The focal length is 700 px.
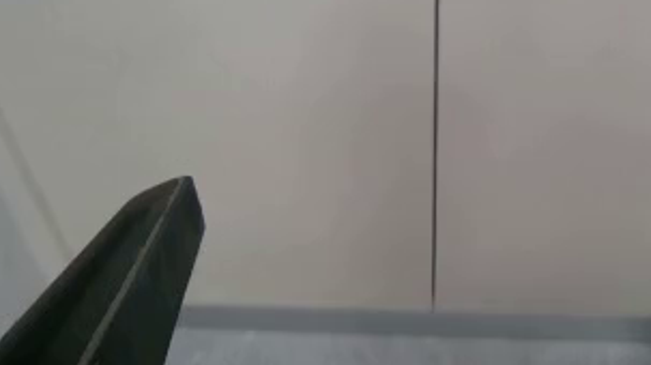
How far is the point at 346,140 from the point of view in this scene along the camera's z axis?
64.0 centimetres

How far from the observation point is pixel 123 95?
638 mm

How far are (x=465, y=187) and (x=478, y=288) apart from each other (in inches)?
5.94

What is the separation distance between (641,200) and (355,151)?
0.280 metres

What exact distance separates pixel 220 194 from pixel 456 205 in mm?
231

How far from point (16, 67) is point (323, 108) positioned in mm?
262

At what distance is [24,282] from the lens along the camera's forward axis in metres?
0.774

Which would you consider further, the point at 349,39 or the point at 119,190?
the point at 119,190

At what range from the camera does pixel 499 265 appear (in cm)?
72.5

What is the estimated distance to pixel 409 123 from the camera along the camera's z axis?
0.619m

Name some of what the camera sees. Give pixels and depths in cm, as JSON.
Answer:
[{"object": "cabinet doors", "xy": [435, 48], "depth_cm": 56.7}]

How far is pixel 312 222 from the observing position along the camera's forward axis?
0.714m

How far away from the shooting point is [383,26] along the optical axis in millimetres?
560

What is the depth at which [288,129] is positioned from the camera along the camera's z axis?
0.639 meters

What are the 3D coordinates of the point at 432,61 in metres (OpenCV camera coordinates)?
(0.090, -0.100, 0.574)

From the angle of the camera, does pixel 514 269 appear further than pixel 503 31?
Yes

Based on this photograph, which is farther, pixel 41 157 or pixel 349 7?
pixel 41 157

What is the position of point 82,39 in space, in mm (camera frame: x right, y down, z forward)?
(-195, -116, 606)
